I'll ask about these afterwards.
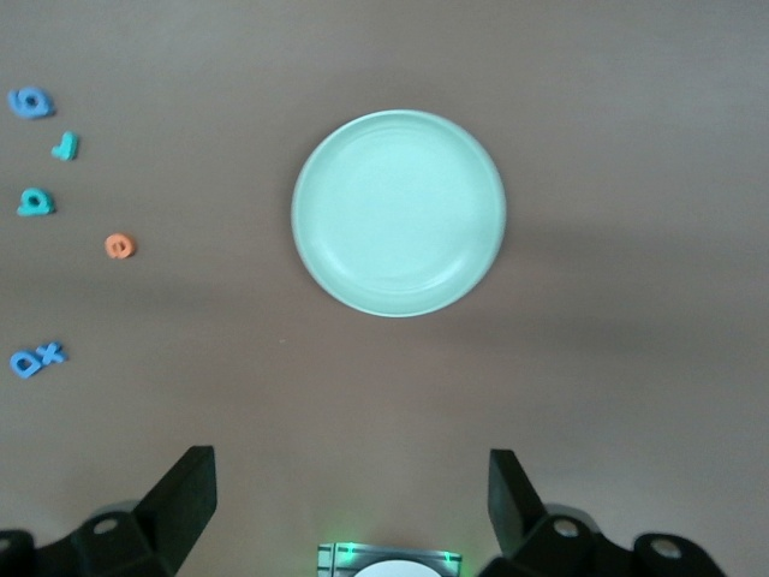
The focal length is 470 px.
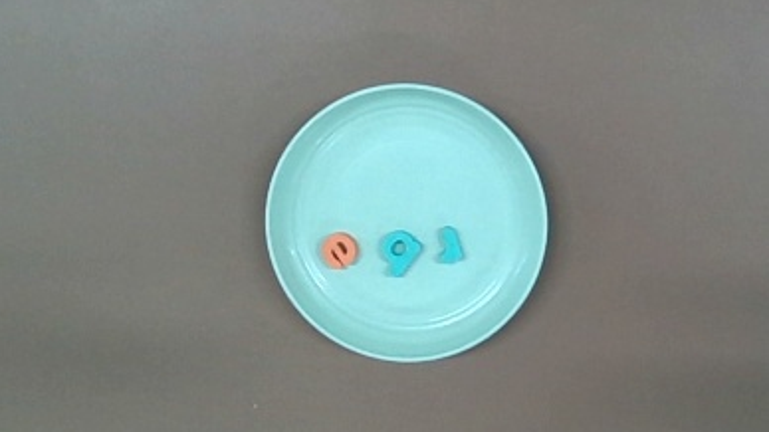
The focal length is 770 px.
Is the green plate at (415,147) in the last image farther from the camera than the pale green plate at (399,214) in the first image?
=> Yes.
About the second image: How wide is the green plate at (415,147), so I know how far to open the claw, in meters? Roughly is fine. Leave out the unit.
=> 0.20
